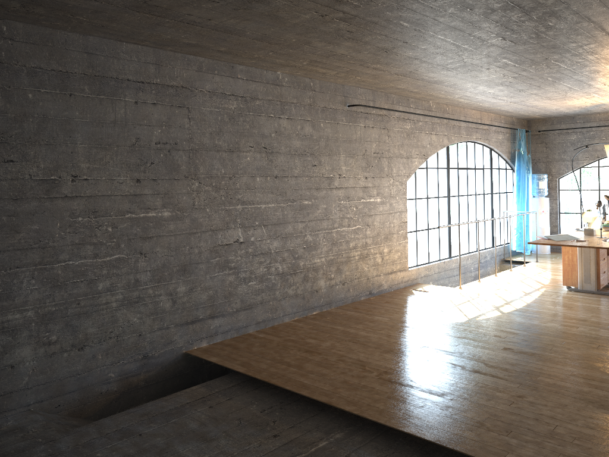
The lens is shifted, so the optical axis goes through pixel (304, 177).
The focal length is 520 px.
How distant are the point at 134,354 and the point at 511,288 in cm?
475

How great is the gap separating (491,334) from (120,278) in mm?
3249

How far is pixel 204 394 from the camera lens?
370 centimetres

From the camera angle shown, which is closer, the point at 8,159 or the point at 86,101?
the point at 8,159

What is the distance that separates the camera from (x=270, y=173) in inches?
204

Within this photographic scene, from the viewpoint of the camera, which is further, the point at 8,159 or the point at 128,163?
the point at 128,163

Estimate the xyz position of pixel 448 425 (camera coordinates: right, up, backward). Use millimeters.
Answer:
(826, -1417, -3005)

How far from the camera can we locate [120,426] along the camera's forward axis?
3243 millimetres

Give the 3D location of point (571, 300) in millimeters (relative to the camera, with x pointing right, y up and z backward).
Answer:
(3045, -1400, -5993)

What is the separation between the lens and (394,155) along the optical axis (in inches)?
267

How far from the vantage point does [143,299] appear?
4149 millimetres

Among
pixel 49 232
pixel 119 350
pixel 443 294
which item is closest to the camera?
pixel 49 232

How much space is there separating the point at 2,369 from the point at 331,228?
11.1 ft

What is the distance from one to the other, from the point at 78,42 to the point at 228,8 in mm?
1260

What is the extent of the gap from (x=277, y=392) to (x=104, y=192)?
1.93m

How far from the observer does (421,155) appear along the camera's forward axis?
7.27m

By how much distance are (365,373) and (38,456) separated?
2.13 m

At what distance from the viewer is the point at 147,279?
4175 mm

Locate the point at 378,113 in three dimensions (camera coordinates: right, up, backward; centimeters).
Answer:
(92, 79, -653)

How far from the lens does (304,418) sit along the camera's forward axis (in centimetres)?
331

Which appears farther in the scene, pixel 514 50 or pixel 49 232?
pixel 514 50

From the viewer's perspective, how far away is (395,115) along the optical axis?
682cm

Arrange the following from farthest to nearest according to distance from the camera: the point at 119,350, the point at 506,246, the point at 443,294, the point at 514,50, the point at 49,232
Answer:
the point at 506,246 → the point at 443,294 → the point at 514,50 → the point at 119,350 → the point at 49,232
